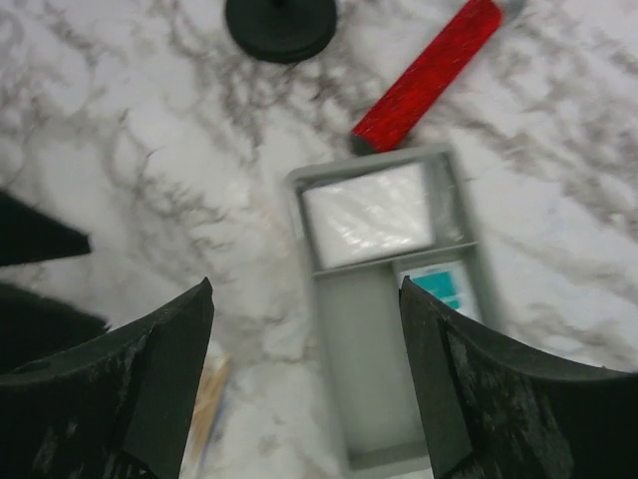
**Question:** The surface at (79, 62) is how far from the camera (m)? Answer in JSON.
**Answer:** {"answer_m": 0.384}

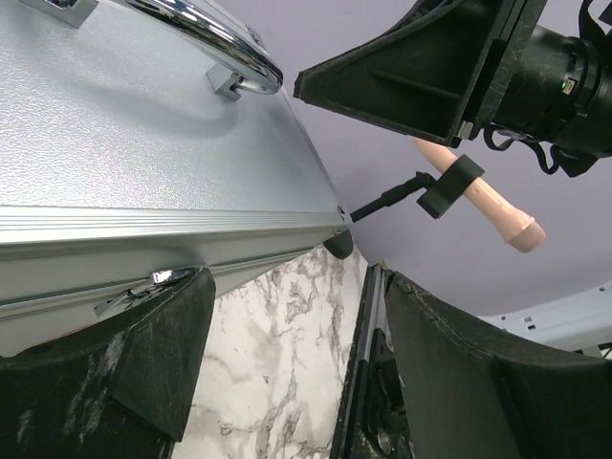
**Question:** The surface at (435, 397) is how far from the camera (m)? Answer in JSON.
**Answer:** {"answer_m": 0.090}

